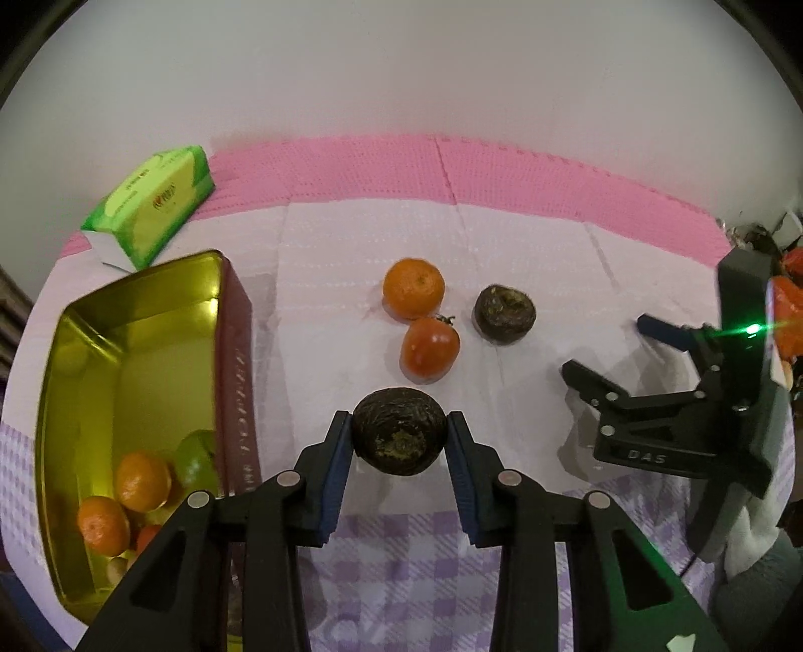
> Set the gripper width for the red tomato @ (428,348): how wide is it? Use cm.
About 3.0 centimeters.
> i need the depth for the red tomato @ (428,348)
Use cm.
About 16.4 centimeters.
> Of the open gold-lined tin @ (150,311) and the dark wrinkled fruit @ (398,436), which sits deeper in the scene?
The open gold-lined tin.
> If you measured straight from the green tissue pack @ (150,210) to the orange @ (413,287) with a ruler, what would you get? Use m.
About 0.251 meters.
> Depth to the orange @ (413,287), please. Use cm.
About 18.0 centimeters.
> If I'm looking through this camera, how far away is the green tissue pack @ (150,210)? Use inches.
About 7.7 inches.
